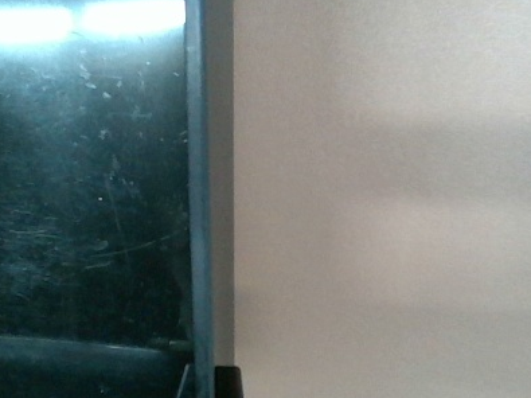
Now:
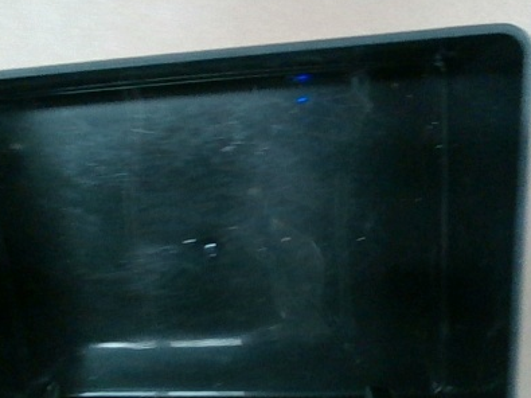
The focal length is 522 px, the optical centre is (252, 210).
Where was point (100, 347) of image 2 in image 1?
out of view
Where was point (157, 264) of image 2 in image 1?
out of view
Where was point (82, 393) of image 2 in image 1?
out of view
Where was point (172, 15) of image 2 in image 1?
out of view
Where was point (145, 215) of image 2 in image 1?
out of view
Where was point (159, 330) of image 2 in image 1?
out of view
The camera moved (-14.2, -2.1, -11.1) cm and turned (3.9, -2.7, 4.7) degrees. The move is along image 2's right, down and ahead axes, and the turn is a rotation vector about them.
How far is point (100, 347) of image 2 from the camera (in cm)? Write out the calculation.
In image 1: out of view, so can't triangulate
Depth by eye ≈ 35.5 cm
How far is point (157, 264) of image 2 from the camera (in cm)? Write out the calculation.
In image 1: out of view, so can't triangulate
Depth by eye ≈ 33.8 cm
